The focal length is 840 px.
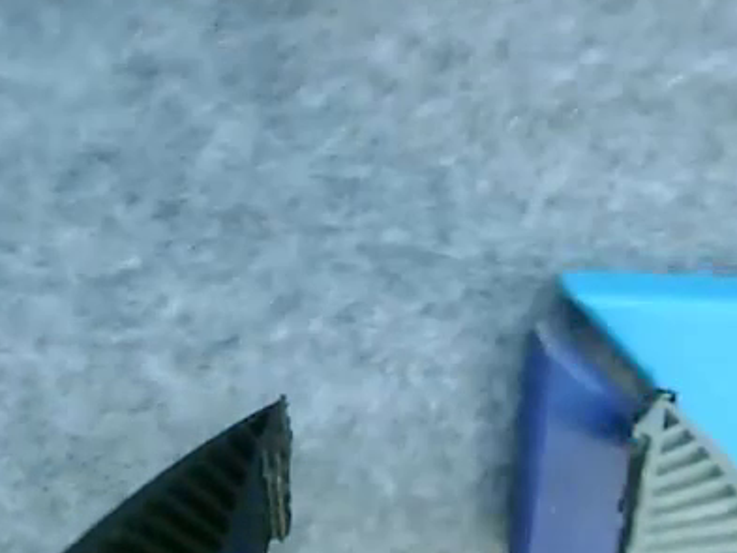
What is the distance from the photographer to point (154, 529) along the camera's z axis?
9.7 centimetres

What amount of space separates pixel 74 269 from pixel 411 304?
0.049 meters

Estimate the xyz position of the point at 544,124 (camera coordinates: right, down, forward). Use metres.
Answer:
(0.023, -0.020, 0.114)

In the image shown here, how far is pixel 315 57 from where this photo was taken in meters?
0.109

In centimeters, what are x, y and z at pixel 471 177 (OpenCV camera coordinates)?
(1.4, -1.4, 11.6)

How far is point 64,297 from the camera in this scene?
0.402ft

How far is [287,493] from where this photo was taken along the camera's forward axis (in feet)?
0.393

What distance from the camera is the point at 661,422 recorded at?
0.114m

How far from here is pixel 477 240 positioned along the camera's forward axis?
12.1 cm

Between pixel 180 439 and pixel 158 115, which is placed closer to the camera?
pixel 158 115

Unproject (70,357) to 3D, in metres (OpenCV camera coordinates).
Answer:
(-0.045, 0.012, 0.127)

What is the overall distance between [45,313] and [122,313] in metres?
0.011

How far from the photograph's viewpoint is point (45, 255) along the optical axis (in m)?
0.120

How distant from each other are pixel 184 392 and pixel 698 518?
74 mm

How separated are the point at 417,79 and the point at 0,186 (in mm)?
58

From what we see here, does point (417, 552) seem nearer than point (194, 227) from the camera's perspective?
No

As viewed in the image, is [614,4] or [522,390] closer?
[614,4]

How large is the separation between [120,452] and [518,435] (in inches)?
2.52

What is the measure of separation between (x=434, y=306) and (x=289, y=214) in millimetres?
25

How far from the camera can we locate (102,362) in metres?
0.127

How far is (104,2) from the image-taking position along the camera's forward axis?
0.345ft
